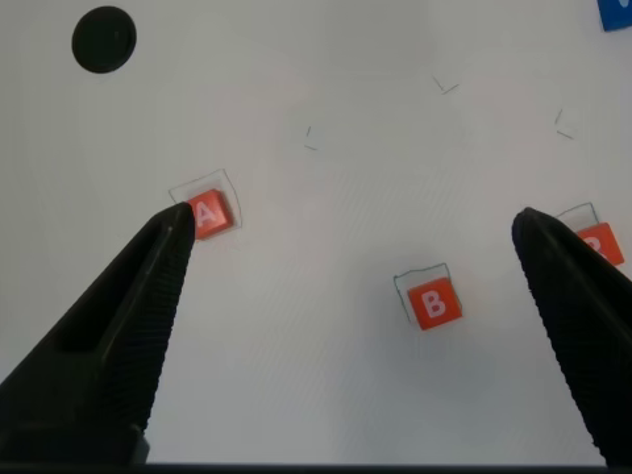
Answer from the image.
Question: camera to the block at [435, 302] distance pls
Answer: I'd estimate 29.7 centimetres.

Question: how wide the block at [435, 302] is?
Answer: Probably around 3.1 centimetres.

